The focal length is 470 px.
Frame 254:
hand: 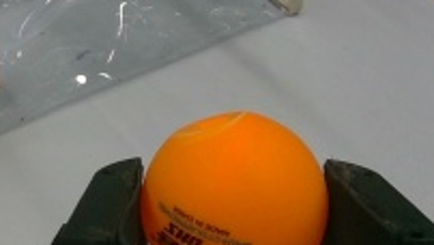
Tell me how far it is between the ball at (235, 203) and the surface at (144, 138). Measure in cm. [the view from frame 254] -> 19.8 centimeters
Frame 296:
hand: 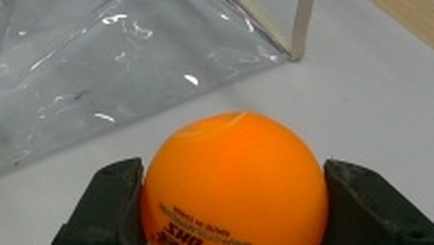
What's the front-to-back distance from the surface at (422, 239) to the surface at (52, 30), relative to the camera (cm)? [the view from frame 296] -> 26.9 centimeters
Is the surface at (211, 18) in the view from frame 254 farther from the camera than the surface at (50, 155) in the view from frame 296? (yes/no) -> yes
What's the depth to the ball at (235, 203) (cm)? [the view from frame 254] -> 7.2 centimeters
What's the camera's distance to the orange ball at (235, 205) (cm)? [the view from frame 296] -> 7.2 centimeters
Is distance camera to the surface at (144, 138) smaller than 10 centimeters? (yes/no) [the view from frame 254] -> no
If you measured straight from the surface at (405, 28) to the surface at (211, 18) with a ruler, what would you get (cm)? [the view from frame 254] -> 14.4 centimeters
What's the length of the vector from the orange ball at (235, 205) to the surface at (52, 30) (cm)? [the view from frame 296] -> 30.1 centimeters
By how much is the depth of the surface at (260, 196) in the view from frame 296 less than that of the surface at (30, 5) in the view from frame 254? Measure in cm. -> 26.3 centimeters
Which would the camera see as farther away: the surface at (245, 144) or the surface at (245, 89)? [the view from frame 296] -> the surface at (245, 89)
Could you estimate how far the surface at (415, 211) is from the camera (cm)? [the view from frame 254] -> 7.5 centimeters
